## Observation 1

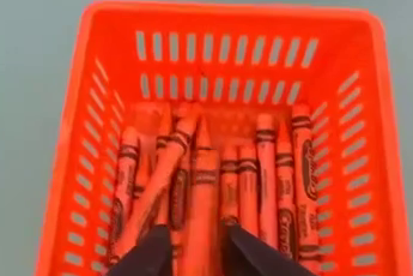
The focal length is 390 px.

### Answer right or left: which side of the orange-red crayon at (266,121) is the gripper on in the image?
Left.

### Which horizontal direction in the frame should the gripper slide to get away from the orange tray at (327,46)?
Left.

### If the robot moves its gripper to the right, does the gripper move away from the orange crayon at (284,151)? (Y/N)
N.

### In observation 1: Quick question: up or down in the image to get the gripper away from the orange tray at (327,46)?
Down.

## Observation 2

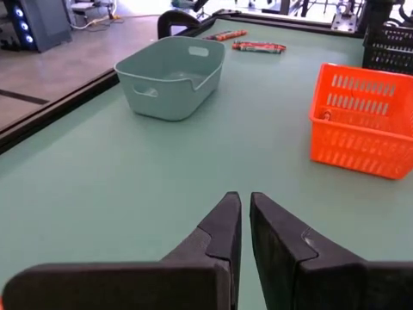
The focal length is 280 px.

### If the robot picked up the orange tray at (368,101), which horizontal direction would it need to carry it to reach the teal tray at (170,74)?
Left.

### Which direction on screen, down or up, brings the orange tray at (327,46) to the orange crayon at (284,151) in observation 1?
Down.

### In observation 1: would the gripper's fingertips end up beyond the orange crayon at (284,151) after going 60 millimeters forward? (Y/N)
N.

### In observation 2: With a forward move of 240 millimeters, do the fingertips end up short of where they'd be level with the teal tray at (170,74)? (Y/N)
Y.

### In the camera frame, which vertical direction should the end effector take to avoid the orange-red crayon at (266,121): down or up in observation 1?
Down.

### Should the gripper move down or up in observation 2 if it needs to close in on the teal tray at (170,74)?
Up.

